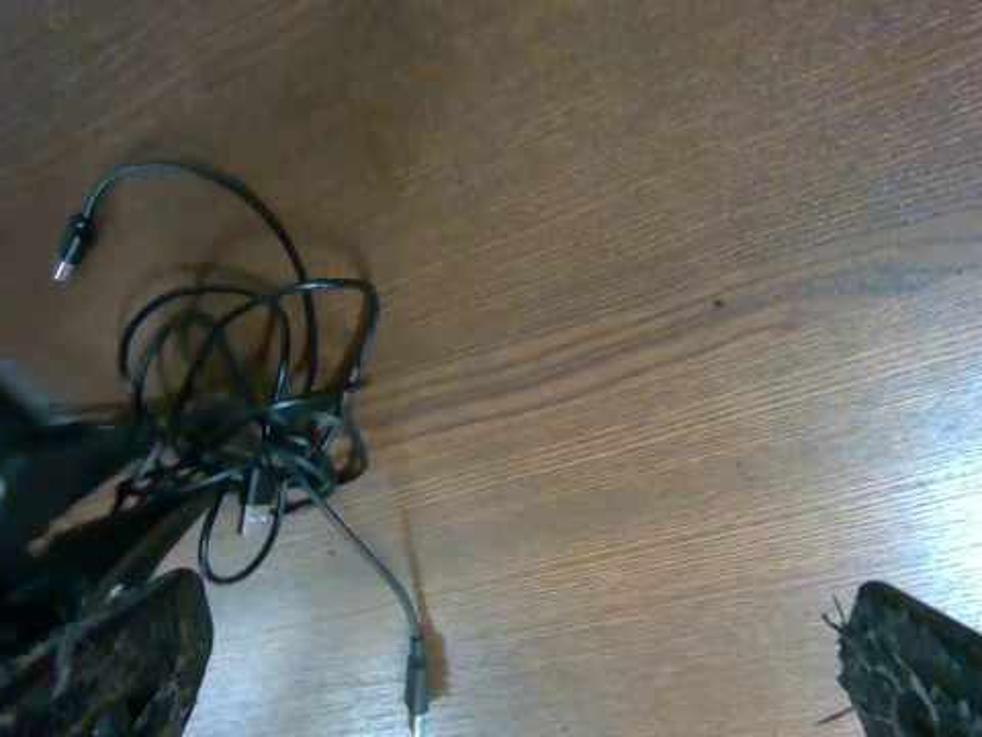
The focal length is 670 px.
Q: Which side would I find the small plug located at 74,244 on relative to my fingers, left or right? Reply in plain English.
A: To bring the tool in line with the small plug located at 74,244, nudge it left.
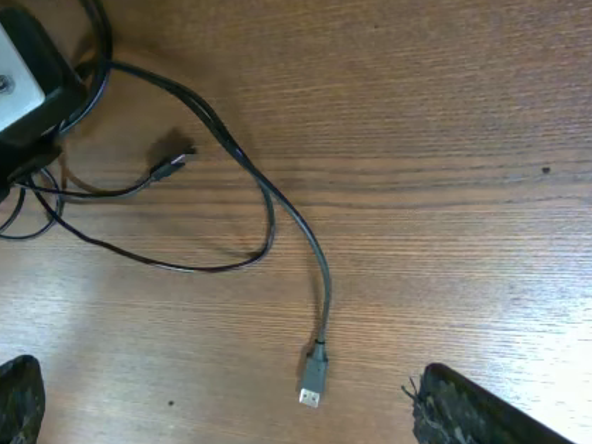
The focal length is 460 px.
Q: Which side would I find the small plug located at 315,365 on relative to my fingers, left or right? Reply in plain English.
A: To bring the tool in line with the small plug located at 315,365, nudge it right.
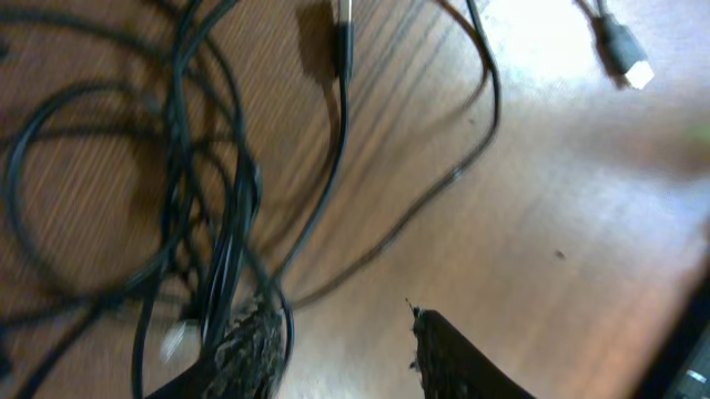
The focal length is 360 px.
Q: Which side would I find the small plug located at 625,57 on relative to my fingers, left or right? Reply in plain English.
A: To bring the tool in line with the small plug located at 625,57, nudge it right.
